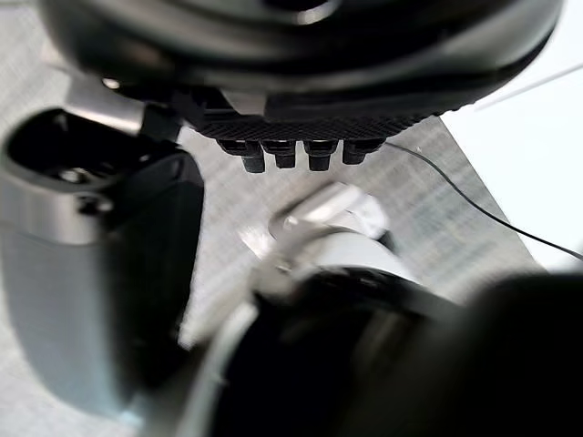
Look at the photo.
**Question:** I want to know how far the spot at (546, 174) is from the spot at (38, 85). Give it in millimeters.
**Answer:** 1064 millimeters

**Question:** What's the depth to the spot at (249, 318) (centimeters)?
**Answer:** 8.4 centimeters

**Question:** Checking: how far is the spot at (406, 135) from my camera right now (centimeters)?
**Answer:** 64.7 centimeters

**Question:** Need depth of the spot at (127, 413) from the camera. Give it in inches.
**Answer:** 2.7 inches

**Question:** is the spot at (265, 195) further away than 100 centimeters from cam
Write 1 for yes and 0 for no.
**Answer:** 0

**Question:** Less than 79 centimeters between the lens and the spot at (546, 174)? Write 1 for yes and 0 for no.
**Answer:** 1

